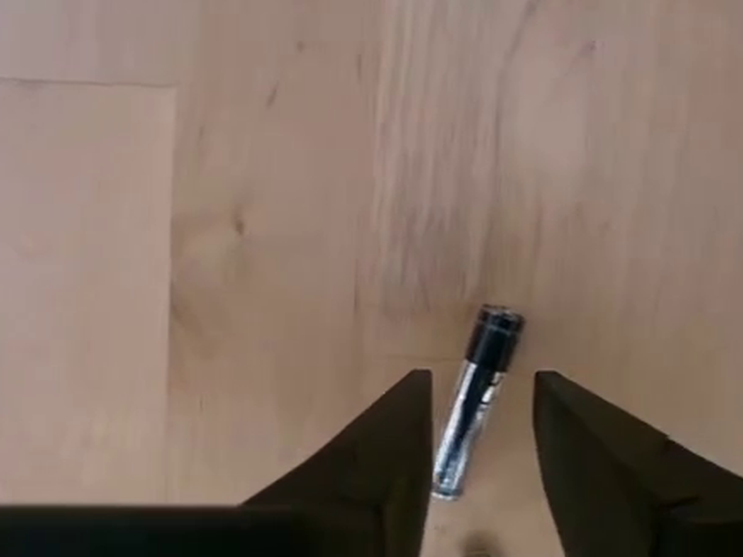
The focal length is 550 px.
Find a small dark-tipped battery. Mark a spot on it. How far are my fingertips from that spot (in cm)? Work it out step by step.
Where the fingertips would meet: at (494, 394), depth ≈ 11.0 cm
Small dark-tipped battery: at (474, 403), depth ≈ 11.6 cm
Ahead = object depth - fingertip depth = 11.6 - 11.0 = 0.6 cm
Right of the fingertips ≈ -0.4 cm
Down from the fingertips ≈ 0.3 cm
Straight-line distance = √(ahead² + right² + down²) = √(0.6² + (-0.4)² + 0.3²) = 0.8 cm
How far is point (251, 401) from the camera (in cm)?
12.8
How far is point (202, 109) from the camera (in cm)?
12.4
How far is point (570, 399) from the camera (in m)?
0.089
